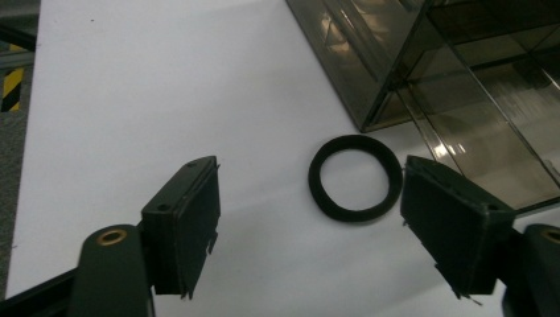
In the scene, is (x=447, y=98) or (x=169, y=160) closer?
(x=447, y=98)

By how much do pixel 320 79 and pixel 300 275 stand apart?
11.3cm

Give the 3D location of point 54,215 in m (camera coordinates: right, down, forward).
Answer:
(-0.099, 0.025, 0.125)

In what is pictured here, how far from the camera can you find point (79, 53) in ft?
0.568

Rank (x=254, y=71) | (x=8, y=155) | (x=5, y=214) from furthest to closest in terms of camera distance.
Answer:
(x=8, y=155), (x=5, y=214), (x=254, y=71)

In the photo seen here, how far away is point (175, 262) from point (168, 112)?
0.356 feet

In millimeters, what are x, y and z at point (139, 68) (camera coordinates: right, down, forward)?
(-84, -54, 170)

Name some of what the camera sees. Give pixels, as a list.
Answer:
- black rubber ring [355, 178]

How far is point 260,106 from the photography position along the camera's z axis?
0.162m

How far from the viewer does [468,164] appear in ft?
0.331

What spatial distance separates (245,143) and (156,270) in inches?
3.54

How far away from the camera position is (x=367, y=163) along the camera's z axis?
0.484 ft

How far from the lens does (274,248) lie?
0.124 meters

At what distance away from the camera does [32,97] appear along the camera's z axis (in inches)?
6.10

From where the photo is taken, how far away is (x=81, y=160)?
0.455 feet

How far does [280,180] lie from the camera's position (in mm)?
140

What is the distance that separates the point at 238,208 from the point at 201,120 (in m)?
0.054

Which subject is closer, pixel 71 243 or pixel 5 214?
pixel 71 243
